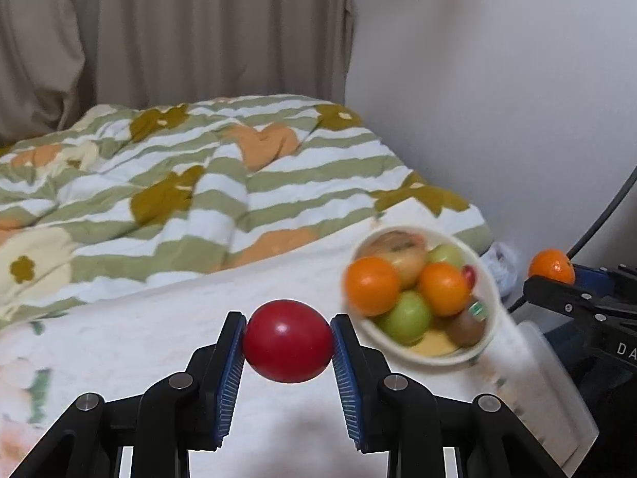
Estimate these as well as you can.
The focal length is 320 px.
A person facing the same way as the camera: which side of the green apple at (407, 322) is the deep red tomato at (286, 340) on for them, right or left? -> Left.
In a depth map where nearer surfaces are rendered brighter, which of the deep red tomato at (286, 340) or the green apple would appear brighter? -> The deep red tomato.
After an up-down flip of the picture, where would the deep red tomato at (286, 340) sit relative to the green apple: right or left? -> Left.
